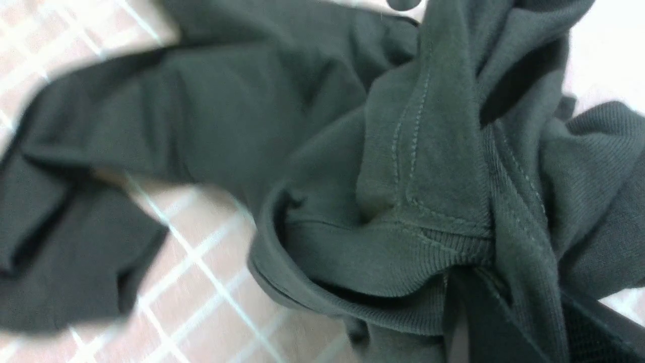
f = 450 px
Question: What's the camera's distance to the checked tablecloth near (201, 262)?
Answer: The checked tablecloth near (201, 262) sits about 0.333 metres away.

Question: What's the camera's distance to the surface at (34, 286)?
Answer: The surface at (34, 286) sits about 0.325 metres away.

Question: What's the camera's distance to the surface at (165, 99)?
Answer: The surface at (165, 99) sits about 0.340 metres away.

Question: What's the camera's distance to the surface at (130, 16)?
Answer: The surface at (130, 16) sits about 0.411 metres away.

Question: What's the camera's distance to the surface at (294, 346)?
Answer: The surface at (294, 346) sits about 0.309 metres away.

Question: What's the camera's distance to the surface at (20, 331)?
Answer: The surface at (20, 331) sits about 0.322 metres away.

